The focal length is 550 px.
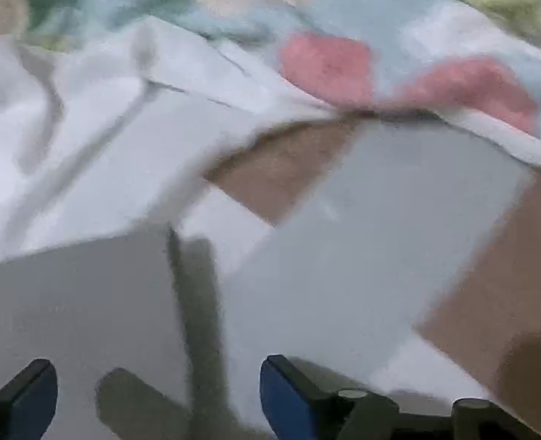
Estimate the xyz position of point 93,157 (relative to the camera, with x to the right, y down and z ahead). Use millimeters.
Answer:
(-81, -30, 242)

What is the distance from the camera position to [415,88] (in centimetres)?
17.4

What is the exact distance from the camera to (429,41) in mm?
177

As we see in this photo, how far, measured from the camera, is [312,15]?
0.21m

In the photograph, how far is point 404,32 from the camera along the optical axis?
0.608 feet

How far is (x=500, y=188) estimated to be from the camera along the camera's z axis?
15.8 centimetres

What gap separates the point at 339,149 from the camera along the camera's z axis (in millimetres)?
190

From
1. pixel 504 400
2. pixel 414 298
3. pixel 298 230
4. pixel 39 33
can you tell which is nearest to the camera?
pixel 504 400

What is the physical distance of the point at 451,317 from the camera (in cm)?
14.5

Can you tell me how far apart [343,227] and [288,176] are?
0.03 meters

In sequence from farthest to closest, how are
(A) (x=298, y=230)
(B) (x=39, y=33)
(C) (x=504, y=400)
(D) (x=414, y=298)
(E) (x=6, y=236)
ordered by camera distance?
(B) (x=39, y=33) > (E) (x=6, y=236) > (A) (x=298, y=230) > (D) (x=414, y=298) > (C) (x=504, y=400)

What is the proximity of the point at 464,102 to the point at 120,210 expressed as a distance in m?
0.14

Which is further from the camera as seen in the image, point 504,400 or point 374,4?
point 374,4

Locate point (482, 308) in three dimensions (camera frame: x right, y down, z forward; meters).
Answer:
(0.060, 0.023, 0.143)

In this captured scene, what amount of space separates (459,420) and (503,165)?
101 millimetres

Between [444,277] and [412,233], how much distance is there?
0.060 ft

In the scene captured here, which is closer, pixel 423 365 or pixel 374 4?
pixel 423 365

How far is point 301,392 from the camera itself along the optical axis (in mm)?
100

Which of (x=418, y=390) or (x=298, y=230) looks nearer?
(x=418, y=390)

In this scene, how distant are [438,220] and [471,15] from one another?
2.87 inches

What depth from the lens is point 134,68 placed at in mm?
248

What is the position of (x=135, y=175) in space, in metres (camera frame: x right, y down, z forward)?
(-0.056, -0.019, 0.223)
